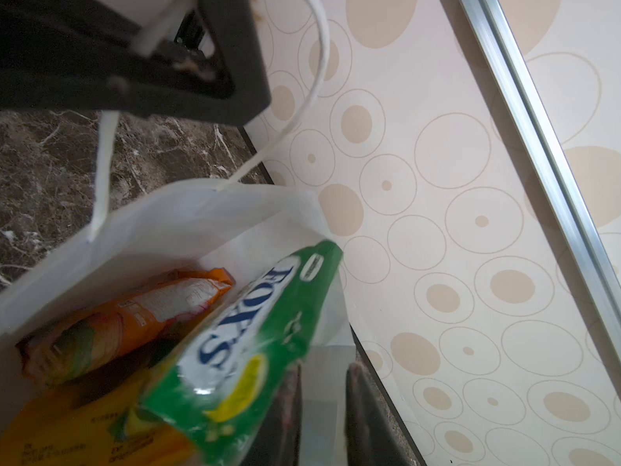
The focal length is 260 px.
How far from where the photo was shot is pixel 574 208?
0.30m

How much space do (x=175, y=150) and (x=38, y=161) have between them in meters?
0.16

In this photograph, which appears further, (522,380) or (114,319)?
(522,380)

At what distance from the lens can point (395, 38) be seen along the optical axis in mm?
368

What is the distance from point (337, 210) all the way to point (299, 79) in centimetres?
23.6

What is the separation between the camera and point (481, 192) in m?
0.38

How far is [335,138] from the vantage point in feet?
1.57

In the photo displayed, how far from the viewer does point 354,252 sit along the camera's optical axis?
0.55 meters

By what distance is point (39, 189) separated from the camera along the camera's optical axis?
0.31 metres

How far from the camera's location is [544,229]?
1.152 ft

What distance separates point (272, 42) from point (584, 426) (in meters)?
0.82

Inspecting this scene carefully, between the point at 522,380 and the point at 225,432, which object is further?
the point at 522,380

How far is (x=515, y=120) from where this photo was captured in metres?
0.30

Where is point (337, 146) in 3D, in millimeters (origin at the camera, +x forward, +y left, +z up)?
(483, -52, 150)

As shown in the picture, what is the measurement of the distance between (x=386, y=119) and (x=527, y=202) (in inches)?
9.18

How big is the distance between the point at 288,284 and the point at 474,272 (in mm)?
393

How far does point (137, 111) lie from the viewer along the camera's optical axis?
0.07 metres

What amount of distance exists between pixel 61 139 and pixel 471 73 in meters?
0.52

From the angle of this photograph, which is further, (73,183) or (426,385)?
(426,385)

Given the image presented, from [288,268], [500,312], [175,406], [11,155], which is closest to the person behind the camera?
[175,406]

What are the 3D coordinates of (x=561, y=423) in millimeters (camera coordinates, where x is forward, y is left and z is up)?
(437, -439, -311)

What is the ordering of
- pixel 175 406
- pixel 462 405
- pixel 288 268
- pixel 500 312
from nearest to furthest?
pixel 175 406 → pixel 288 268 → pixel 500 312 → pixel 462 405

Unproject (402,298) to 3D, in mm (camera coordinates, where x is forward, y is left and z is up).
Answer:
(529, -190, -125)
